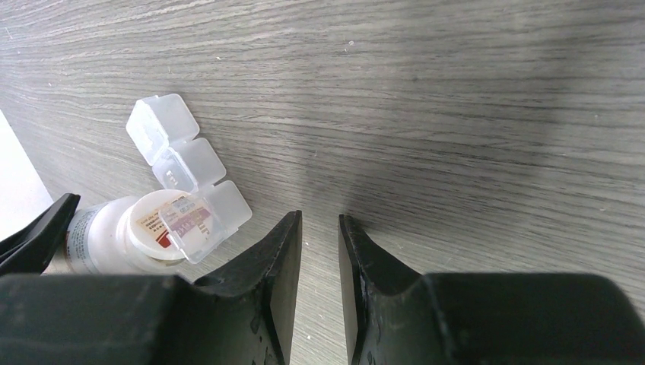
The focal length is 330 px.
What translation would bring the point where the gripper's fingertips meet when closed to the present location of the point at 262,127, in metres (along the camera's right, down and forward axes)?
(-0.026, -0.044, 0.008)

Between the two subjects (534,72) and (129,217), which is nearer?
(534,72)

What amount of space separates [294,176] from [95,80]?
0.199 m

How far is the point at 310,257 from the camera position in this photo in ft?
0.596

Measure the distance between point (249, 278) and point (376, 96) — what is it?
7.4 centimetres

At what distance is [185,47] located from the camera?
0.166 meters

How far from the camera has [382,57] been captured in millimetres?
107

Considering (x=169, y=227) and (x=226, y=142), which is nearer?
(x=169, y=227)

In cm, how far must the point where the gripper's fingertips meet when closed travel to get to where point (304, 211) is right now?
1.9

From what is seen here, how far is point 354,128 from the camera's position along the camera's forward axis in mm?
126

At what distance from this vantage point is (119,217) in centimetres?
17.3

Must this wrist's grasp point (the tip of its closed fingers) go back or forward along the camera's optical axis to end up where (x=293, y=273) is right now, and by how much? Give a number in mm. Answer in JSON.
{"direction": "back", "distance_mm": 22}

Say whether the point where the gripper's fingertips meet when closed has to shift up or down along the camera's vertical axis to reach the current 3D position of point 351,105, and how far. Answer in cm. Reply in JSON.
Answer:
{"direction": "up", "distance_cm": 4.6}

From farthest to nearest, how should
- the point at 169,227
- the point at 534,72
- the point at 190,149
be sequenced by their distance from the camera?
the point at 190,149
the point at 169,227
the point at 534,72

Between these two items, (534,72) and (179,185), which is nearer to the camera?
(534,72)

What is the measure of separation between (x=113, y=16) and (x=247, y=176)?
12.7 centimetres

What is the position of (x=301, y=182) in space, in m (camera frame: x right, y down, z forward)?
(-0.011, 0.000, 0.159)

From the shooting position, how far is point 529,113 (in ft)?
0.294

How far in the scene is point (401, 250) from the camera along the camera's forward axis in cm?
14.0

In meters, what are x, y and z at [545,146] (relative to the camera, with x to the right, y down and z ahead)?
(0.061, -0.010, 0.091)

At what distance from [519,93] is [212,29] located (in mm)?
128

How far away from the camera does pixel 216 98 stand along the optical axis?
0.169 m

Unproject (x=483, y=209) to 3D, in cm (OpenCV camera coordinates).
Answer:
(5.3, 0.9, 11.0)

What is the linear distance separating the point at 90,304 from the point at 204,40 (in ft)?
0.494

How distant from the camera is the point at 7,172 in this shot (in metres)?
0.588

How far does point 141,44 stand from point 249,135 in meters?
0.091

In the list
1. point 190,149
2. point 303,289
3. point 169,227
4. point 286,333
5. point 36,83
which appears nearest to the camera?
point 286,333
